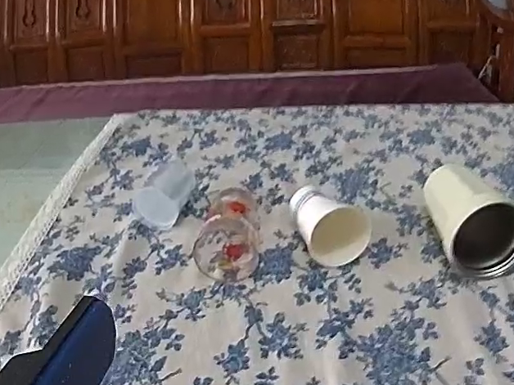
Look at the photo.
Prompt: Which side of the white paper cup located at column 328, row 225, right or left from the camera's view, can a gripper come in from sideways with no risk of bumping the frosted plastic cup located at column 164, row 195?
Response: right

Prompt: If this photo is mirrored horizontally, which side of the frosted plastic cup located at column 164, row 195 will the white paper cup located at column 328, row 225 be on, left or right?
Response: left

